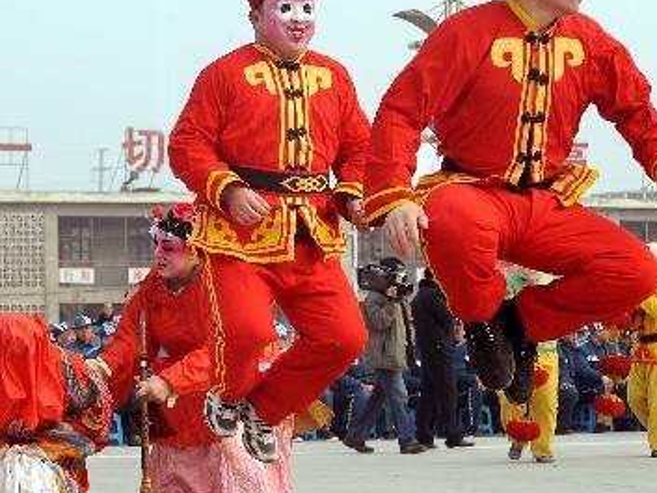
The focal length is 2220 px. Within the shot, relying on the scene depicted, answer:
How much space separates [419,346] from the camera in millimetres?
19476

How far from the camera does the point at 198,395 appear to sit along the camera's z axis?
410 inches

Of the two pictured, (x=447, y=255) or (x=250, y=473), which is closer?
(x=447, y=255)

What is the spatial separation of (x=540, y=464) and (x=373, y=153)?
1023 centimetres

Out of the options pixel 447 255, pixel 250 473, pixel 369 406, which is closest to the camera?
pixel 447 255

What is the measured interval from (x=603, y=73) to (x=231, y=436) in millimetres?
2591

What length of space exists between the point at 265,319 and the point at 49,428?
1.90 m

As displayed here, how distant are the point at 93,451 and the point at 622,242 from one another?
3760 millimetres

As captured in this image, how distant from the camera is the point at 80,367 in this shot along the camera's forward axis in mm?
10301

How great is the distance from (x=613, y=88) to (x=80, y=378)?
348 cm

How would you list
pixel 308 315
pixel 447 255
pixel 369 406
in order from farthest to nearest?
pixel 369 406 → pixel 308 315 → pixel 447 255

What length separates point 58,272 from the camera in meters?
50.5

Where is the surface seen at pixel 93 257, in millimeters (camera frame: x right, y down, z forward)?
(-5453, 260, 51422)

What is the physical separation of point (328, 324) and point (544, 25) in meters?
1.70

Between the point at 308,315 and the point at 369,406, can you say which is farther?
the point at 369,406

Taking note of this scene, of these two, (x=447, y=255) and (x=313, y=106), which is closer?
(x=447, y=255)

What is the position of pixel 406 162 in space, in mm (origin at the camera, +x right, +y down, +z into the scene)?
(262, -281, 7455)

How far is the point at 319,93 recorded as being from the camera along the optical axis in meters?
9.16

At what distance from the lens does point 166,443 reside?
10674mm

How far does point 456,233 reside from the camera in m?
7.29

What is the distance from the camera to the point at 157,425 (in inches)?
418

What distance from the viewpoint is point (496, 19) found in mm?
7591

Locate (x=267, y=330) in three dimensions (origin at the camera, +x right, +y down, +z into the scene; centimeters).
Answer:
(-24, 33, 873)
